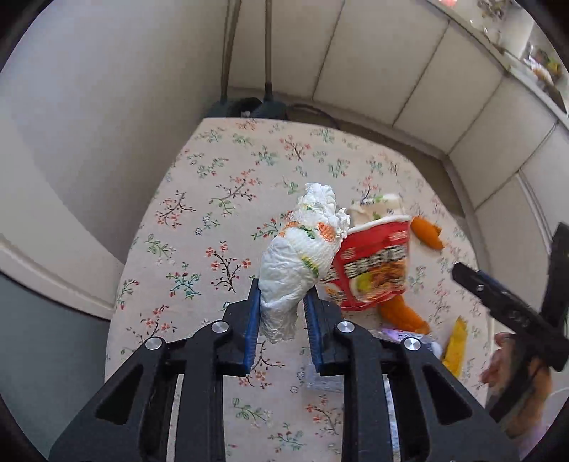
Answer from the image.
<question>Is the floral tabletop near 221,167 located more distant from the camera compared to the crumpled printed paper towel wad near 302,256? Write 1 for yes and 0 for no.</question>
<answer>1</answer>
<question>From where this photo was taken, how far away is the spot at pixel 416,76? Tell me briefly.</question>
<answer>Somewhere near 0.615 metres.</answer>
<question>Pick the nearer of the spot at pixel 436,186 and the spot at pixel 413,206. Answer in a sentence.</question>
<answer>The spot at pixel 413,206 is closer.</answer>
